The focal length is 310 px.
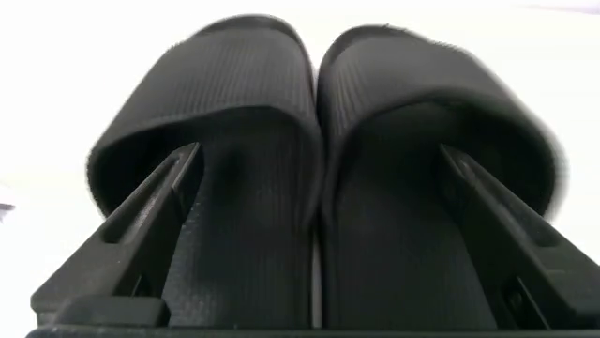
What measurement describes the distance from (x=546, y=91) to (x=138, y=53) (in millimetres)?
313

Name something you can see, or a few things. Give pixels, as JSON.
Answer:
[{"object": "slippers", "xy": [394, 141]}]

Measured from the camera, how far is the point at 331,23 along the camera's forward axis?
0.736 ft

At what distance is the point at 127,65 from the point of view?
0.809 ft

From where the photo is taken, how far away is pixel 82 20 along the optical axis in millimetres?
232

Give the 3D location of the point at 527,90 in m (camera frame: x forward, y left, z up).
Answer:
(0.228, -0.171, 0.058)

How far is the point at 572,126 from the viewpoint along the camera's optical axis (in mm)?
214

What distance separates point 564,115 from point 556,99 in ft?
0.042

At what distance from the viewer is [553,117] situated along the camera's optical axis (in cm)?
21.9

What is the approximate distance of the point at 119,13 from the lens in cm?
22.8

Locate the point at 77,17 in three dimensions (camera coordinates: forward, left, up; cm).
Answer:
(23.1, 16.6, 11.3)

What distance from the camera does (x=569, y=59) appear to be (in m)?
0.229

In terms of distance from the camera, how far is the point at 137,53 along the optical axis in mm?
245
